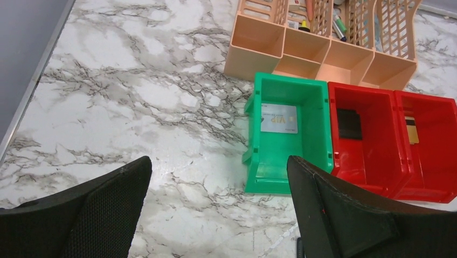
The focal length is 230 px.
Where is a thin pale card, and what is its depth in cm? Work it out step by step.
Position in the image: (278, 118)
Edge pixels: (278, 132), (280, 104)
Apparent span = √((280 − 278)² + (132 − 104)²) = 28 px
Physical span ≈ 5.2 cm
Distance from the camera = focal length × physical span ÷ apparent span = 230 × 5.2 ÷ 28 = 42.7 cm
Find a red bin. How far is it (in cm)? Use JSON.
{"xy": [368, 151], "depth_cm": 42.2}
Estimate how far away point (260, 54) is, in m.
0.36
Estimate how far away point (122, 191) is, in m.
0.11
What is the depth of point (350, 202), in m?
0.07
